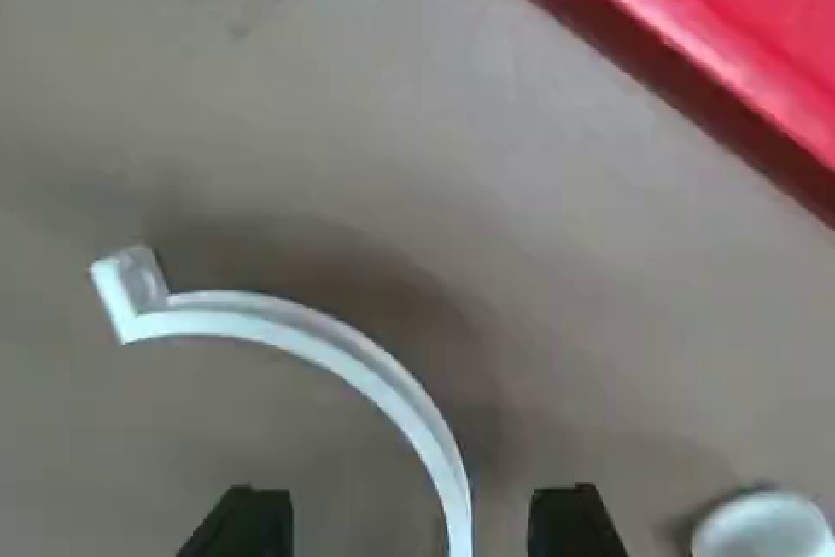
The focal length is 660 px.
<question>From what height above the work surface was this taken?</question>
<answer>It's 0.207 metres up.</answer>
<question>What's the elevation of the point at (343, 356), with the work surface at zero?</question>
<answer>Its height is 0.022 metres.</answer>
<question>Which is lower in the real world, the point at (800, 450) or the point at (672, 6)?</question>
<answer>It's the point at (800, 450).</answer>
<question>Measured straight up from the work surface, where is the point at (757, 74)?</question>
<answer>Its height is 0.027 metres.</answer>
